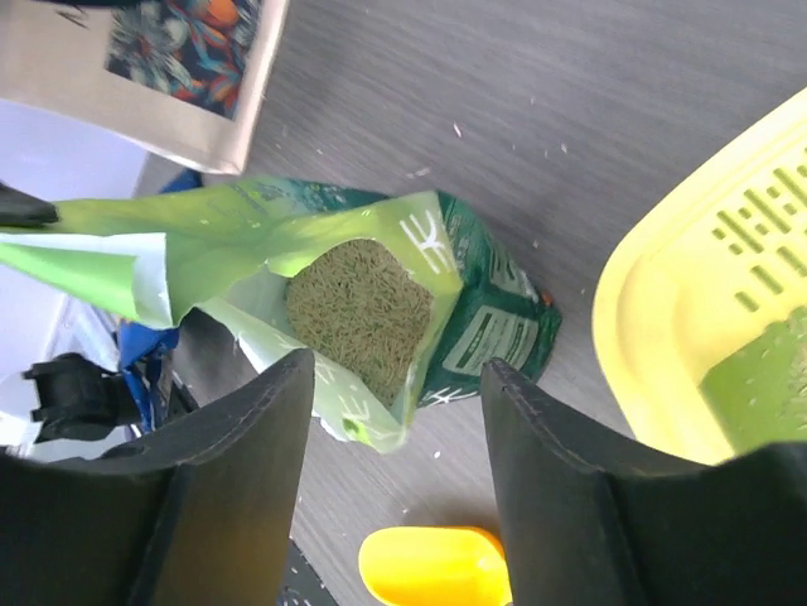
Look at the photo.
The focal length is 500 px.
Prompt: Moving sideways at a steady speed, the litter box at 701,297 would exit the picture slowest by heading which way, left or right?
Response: left

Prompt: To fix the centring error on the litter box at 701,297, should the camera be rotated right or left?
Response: right

